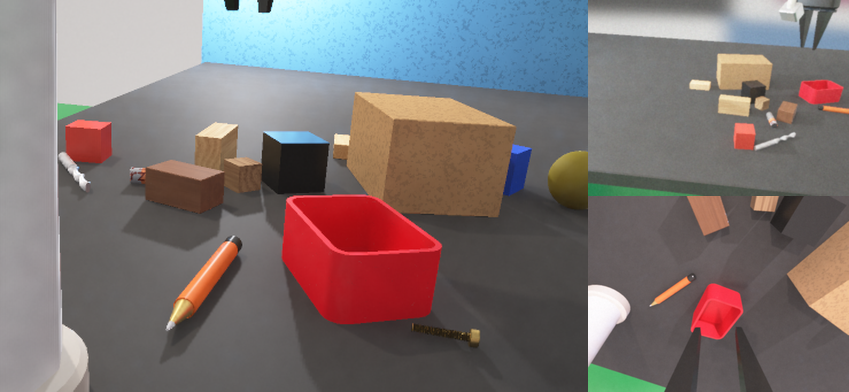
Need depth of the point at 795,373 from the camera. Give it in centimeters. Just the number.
51.4
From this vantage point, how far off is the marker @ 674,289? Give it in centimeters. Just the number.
26.9
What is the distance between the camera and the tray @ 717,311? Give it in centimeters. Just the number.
31.8
